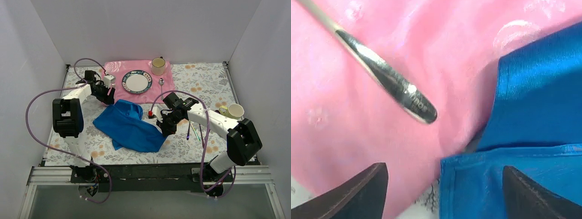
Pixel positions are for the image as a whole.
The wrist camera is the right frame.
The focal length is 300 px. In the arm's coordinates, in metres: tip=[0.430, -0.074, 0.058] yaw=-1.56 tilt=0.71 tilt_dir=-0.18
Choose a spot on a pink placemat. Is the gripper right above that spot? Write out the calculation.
Pink placemat: at (437, 28)
Spot straight below the gripper: (435, 154)
Gap right in the picture ≈ 0.002 m
Gap up in the picture ≈ 0.075 m
Picture right, in the arm's axes = (cos(yaw), sin(yaw)) = (cos(-1.56), sin(-1.56)) = (0.011, -1.000)
Picture up, in the arm's axes = (-sin(yaw), cos(yaw)) = (1.000, 0.011)
Move = gap right × picture right + gap up × picture up = 0.002 × (0.011, -1.000) + 0.075 × (1.000, 0.011) = (0.075, -0.001) m
Goal = tip + move = (0.430, -0.074) + (0.075, -0.001) = (0.505, -0.075) m
Length of the move = √(0.075² + (-0.001)²) = 0.075 m
Lined up (within 0.02 m)? 0.075 ≥ 0.02, so no
